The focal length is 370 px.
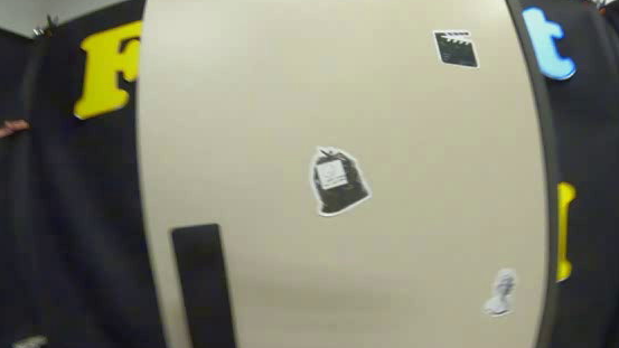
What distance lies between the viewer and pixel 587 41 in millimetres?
755

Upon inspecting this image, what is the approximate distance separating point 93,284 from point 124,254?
0.134 m

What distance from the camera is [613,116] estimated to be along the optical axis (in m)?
0.733

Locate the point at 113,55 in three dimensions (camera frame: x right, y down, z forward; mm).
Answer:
(-541, -408, 880)

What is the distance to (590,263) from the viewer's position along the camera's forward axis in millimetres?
726

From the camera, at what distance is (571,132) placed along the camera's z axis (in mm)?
776

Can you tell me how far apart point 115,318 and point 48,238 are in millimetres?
313

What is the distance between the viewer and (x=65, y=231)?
2.629ft

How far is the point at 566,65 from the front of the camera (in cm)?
76.2

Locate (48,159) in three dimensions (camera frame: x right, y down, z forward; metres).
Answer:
(-0.717, -0.087, 0.834)

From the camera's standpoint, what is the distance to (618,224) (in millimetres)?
710

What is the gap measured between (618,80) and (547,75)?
24.1 centimetres

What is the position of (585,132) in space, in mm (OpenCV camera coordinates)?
(710, -166, 763)

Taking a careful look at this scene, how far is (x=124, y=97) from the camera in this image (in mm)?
860

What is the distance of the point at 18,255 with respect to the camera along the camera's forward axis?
0.745 metres

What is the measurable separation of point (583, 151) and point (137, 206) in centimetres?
113.3

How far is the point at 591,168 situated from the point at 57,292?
57.52 inches

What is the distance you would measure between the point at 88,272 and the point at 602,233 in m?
1.336
